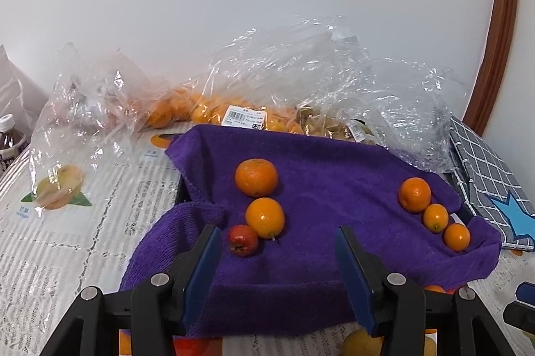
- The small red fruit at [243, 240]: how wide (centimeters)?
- Probably around 2.3 cm.
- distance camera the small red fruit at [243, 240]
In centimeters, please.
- It's roughly 17.4 cm from the lens.
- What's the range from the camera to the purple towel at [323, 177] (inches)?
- Estimated at 12.0 in.
